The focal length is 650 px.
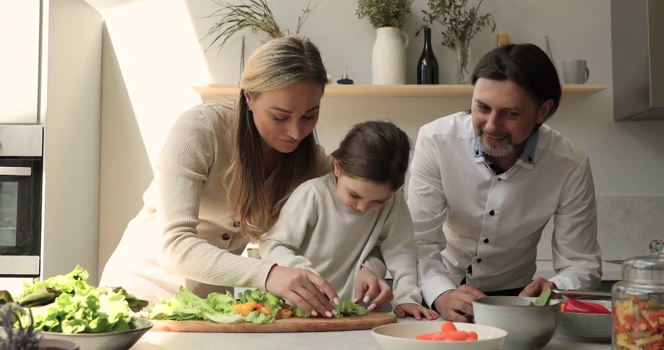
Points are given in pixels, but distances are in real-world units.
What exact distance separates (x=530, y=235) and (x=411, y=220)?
489mm

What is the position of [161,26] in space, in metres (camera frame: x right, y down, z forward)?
(-0.88, -0.77, 3.37)

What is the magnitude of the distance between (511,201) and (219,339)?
1.18 m

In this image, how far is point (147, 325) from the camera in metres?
1.01

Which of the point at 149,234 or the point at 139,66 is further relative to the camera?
the point at 139,66

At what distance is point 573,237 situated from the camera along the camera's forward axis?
2.09 m

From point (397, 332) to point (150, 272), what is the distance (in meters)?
0.97

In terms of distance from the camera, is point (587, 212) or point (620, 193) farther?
point (620, 193)

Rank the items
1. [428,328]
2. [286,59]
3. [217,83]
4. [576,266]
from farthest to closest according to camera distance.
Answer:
[217,83], [576,266], [286,59], [428,328]

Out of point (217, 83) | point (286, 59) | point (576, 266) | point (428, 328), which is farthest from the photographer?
point (217, 83)

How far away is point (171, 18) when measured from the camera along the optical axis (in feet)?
11.1

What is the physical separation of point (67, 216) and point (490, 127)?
200 cm

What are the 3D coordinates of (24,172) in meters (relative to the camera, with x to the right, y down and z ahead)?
(-1.27, -0.01, 2.67)

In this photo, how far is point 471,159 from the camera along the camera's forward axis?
6.82ft

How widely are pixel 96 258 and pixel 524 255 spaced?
2.17 m

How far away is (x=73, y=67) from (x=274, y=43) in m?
1.68

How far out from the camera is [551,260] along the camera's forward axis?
126 inches

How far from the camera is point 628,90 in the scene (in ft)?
10.4

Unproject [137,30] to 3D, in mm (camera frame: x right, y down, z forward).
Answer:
(-1012, -749, 3367)

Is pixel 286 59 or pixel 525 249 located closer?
pixel 286 59

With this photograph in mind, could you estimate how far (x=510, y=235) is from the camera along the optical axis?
6.84ft

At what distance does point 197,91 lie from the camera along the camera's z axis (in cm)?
321

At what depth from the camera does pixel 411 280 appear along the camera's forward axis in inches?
68.8
